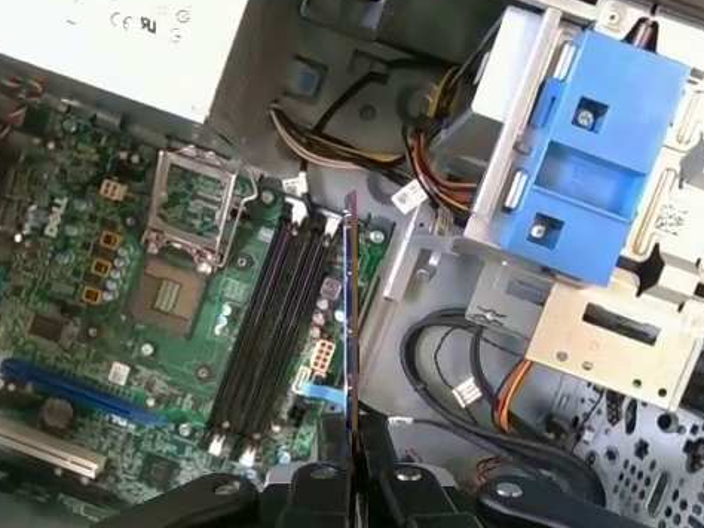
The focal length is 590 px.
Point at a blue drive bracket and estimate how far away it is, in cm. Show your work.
Position in the image: (602, 118)
Endpoints: (544, 266), (630, 45)
Apparent span = √((630 − 544)² + (266 − 45)²) = 237 px
Actual span ≈ 8.2 cm
Depth = focal length × actual span / apparent span = 590 × 8.2 / 237 = 20.4 cm
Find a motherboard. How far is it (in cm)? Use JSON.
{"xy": [153, 347], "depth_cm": 37.1}
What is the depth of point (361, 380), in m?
0.384
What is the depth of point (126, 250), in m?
0.366
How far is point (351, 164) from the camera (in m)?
0.364
